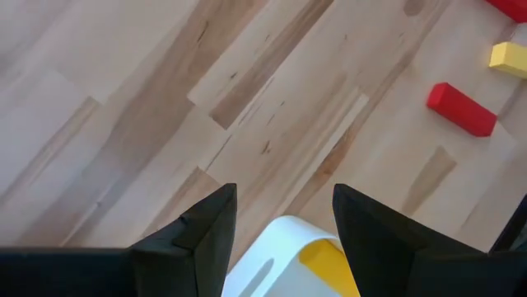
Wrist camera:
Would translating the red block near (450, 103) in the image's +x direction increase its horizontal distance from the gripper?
Yes
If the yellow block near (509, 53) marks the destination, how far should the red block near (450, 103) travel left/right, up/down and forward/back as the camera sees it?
Right: 7.3 cm, up: 5.6 cm, forward: 1.5 cm
